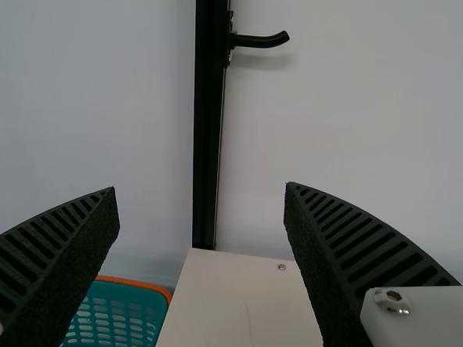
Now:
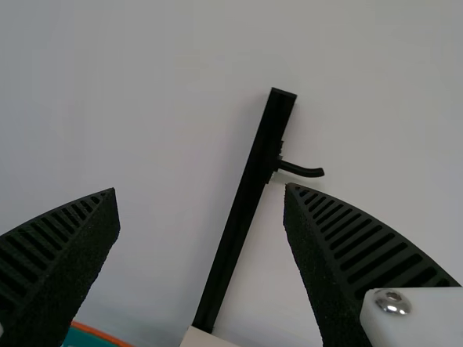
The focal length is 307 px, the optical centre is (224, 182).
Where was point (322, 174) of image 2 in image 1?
[287, 38]
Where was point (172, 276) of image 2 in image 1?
[159, 204]
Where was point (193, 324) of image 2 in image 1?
[193, 246]
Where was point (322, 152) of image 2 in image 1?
[283, 15]
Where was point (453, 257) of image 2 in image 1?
[451, 103]
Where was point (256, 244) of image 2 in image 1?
[236, 147]
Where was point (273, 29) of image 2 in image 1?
out of view
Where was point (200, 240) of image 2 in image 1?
[175, 159]
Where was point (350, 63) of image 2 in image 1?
out of view
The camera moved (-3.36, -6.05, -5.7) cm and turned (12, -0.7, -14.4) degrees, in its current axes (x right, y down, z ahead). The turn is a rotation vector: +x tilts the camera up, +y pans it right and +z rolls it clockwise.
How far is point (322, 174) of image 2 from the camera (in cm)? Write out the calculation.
Match in image 1: (287, 38)
Lens distortion: small
Corrected for the turn = (287, 38) rotated by (-12, 0.7, 14.4) degrees = (311, 128)
Disparity in y = 128 - 174 = -46 px
Pixels from centre = 128 - 182 = -54 px
Depth = (focal length · move down - pixels from centre · move ahead) / disparity = (307 · (-6.05) - (-54) · (-5.7)) / (-46) = (-1857.35 - 307.8) / (-46) = -2165.15 / (-46) = 47.1 cm
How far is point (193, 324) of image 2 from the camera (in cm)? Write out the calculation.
Match in image 1: (193, 246)
Lens distortion: small
Corrected for the turn = (193, 246) rotated by (-12, 0.7, 14.4) degrees = (171, 306)
Disparity in x = 171 - 193 = -22 px
Pixels from centre = 171 - 224 = -53 px
Depth = (focal length · move right - pixels from centre · move ahead) / disparity = (307 · (-3.36) - (-53) · (-5.7)) / (-22) = (-1031.52 - 302.1) / (-22) = -1333.62 / (-22) = 60.6 cm
